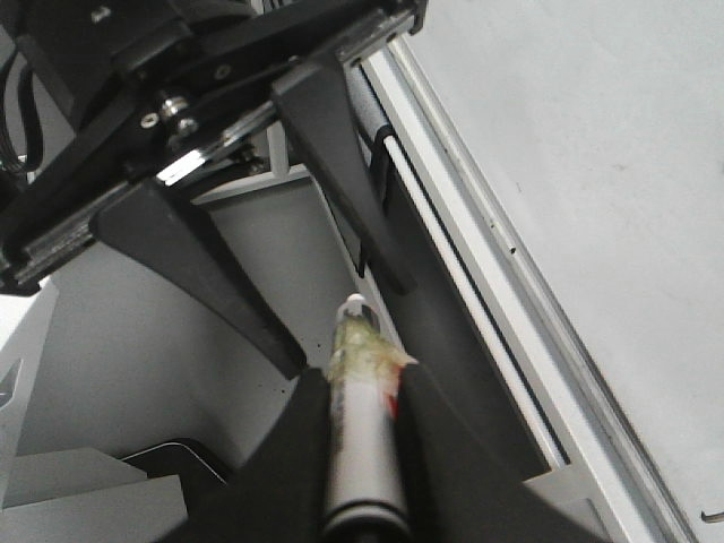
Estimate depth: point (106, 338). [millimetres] 1141 millimetres
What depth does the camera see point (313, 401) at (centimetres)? 9.5 centimetres
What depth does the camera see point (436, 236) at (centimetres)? 44.2 centimetres
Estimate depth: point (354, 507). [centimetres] 7.8 centimetres
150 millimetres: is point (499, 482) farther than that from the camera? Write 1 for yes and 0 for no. 0
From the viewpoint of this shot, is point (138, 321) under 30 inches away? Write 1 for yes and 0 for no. 0
